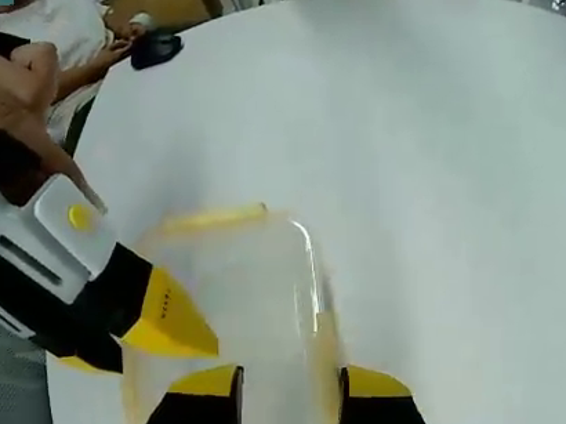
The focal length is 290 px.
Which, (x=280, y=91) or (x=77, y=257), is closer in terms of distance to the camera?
(x=77, y=257)

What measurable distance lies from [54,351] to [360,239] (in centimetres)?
21.5

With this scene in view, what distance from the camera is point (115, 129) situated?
0.34 metres

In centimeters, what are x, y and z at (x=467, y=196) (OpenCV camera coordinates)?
(14.8, -1.4, 20.1)

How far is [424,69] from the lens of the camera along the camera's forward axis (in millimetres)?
270

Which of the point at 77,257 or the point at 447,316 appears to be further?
the point at 447,316

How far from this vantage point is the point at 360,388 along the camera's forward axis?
0.282 ft

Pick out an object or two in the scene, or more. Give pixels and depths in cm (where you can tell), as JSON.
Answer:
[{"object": "black mouse", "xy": [156, 49], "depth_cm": 38.8}, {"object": "seated person", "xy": [49, 25]}, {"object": "container", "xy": [235, 287], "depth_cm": 21.1}]

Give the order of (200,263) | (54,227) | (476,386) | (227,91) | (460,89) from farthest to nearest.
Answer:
1. (227,91)
2. (460,89)
3. (200,263)
4. (476,386)
5. (54,227)

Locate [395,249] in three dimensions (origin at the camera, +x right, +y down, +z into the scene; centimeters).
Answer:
(8.1, 2.6, 19.7)

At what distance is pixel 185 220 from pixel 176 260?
0.04m

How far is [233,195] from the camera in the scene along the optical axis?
246 mm

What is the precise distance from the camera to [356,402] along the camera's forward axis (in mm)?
78

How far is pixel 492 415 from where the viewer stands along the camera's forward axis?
5.00 inches

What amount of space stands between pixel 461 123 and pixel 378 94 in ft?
0.28

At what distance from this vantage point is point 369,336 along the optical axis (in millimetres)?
176

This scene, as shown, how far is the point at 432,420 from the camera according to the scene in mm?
139

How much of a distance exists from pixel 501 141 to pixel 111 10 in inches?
44.42
